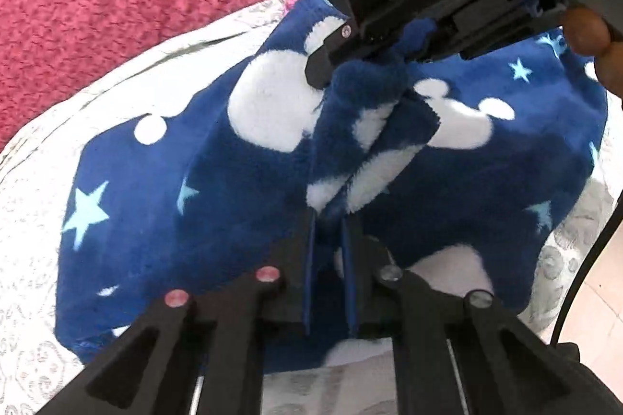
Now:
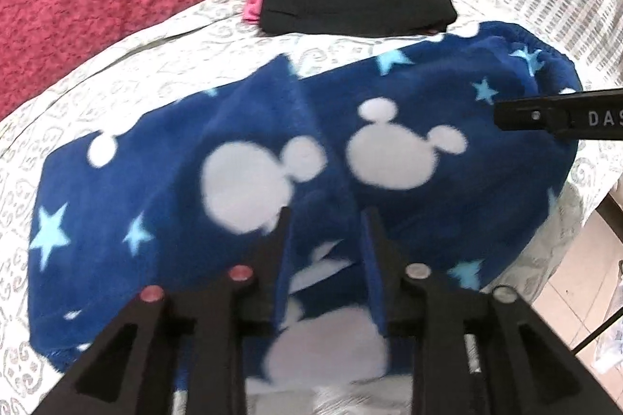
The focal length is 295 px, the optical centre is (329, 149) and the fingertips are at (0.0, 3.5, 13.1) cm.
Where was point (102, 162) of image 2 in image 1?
[151, 141]
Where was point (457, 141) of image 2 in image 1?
[505, 109]
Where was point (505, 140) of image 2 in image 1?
[546, 108]
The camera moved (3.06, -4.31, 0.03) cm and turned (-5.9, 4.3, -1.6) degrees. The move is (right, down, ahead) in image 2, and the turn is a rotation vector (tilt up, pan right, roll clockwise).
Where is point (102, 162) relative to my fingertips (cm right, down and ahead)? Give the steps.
In image 1: (151, 141)
Lens distortion: too large to triangulate
Estimated depth ≈ 18.6 cm
Right of the camera ≈ -18.3 cm
Down from the camera ≈ 1.1 cm
Offset = (right, down, depth) − fingertips = (-18.3, 1.1, 18.6) − (0.0, 3.5, 13.1) = (-18.3, -2.4, 5.5) cm
Between the fingers? no
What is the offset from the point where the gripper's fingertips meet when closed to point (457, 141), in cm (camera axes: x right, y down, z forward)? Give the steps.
In image 1: (505, 109)
Lens distortion: too large to triangulate
Estimated depth ≈ 21.3 cm
Right of the camera ≈ 9.9 cm
Down from the camera ≈ -0.6 cm
Offset = (right, down, depth) − fingertips = (9.9, -0.6, 21.3) − (0.0, 3.5, 13.1) = (9.9, -4.1, 8.2) cm
Between the fingers? no
